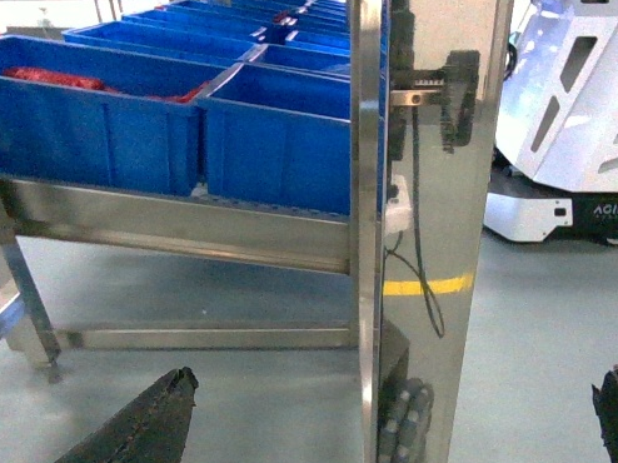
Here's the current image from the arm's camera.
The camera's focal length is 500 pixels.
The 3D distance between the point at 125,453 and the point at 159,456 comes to 0.011 m.
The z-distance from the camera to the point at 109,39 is 1.419 m.
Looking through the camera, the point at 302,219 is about 0.864 m away.
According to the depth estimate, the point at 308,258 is 0.900 m from the camera.
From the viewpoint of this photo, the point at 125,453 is 0.078 m away.
